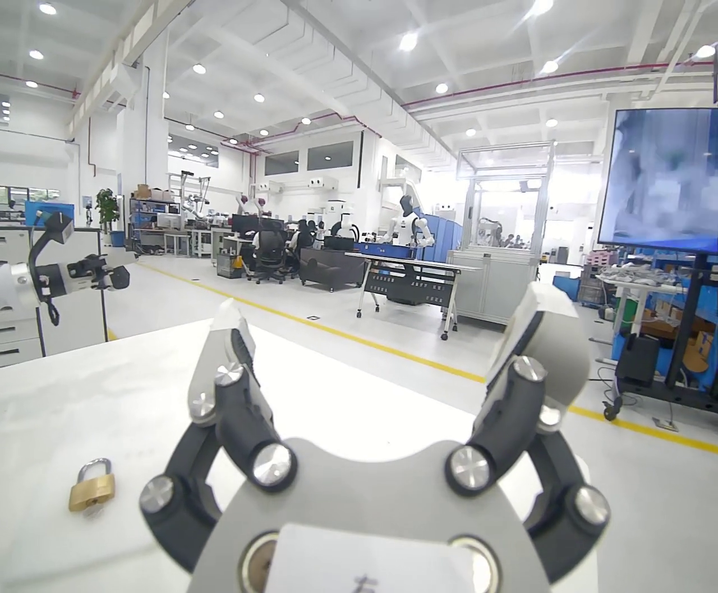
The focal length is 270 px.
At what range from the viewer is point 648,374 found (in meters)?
1.58

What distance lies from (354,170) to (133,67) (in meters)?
4.55

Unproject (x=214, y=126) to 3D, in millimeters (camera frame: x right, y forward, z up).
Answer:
(-3568, 6226, 3838)

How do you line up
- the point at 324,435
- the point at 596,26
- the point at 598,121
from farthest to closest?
the point at 598,121 → the point at 596,26 → the point at 324,435

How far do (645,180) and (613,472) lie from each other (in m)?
1.52

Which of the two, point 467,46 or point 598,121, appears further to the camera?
point 598,121

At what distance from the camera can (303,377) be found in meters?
0.58

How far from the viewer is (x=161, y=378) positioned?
53.1 centimetres

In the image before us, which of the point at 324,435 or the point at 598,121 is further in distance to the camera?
the point at 598,121

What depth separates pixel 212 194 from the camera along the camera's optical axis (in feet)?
21.05

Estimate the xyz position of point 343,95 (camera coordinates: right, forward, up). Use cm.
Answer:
(-33.7, 466.5, 339.2)

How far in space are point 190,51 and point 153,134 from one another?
5.162 ft

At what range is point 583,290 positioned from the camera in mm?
4402

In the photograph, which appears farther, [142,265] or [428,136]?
[428,136]

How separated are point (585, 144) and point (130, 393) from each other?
786.7cm

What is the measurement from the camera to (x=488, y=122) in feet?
18.76

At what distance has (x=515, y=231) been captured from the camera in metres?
3.11

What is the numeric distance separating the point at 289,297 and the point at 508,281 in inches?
114.72

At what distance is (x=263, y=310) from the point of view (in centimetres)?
324.5

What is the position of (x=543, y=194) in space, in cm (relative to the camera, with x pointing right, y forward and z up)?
(191.4, 277.1, 96.4)

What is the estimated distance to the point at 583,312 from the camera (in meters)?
3.96

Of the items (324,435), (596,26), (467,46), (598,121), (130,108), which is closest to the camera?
(324,435)

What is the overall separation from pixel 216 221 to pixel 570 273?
737.7 cm
